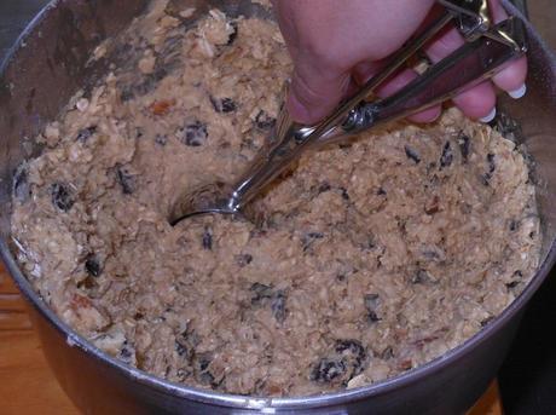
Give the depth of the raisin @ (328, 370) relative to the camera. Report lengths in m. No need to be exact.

From the lens, the raisin @ (328, 370) is about 0.53 metres away.

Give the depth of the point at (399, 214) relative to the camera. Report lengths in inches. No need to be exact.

From the viewpoint of this photo, the point at (399, 214) is 23 inches away.

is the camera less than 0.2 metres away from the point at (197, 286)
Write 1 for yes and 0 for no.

0

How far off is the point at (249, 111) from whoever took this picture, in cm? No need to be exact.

In camera coordinates, the point at (249, 111) has a depth of 60 centimetres.

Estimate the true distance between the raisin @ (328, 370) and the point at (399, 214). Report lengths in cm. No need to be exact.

The 3D distance between the raisin @ (328, 370) and the point at (399, 214) comes to 8 centimetres.

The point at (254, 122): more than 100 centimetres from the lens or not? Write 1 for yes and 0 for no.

0

